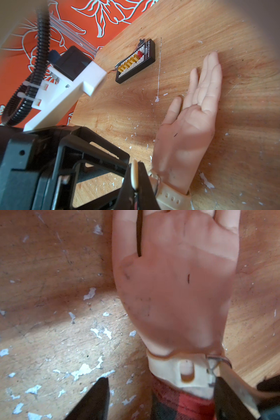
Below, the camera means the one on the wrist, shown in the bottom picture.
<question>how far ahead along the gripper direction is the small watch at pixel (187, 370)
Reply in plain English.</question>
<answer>Approximately 0.9 inches.</answer>
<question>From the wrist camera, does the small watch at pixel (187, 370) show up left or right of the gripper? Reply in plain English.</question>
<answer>Right!</answer>
